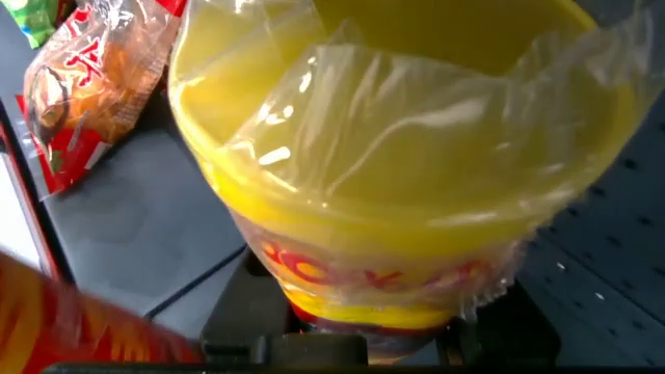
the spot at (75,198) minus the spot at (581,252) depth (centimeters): 10.0
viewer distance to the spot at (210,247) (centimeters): 28.8
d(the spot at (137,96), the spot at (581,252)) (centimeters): 38.4
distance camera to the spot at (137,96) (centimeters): 32.6
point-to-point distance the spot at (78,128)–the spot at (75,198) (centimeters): 6.6
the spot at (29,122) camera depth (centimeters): 31.6
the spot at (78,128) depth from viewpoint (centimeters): 31.8
